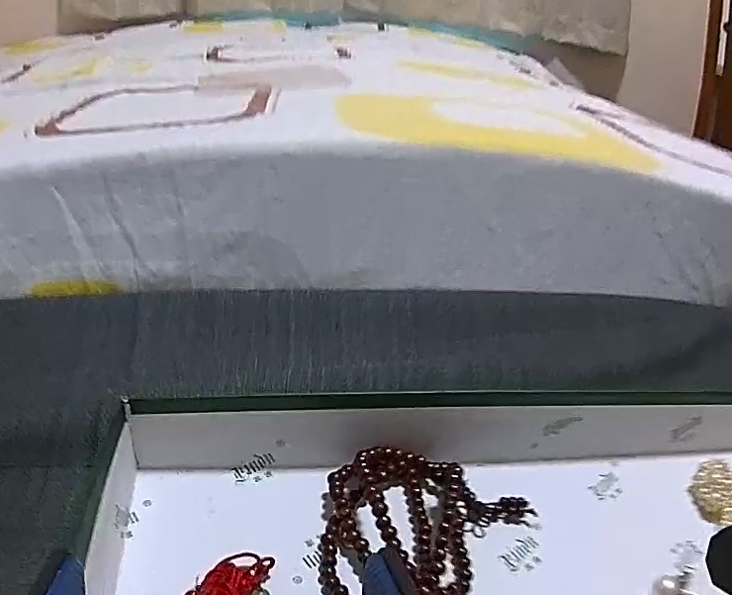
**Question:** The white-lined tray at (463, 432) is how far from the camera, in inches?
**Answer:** About 9.2 inches

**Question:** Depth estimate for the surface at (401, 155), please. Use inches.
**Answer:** About 15.9 inches

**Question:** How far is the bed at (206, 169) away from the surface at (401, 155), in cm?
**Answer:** About 12.9 centimeters

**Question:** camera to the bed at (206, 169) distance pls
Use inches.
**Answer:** About 15.3 inches

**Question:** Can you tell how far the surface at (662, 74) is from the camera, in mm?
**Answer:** About 1823 millimeters

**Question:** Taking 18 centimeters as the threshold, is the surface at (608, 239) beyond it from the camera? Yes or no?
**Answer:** Yes

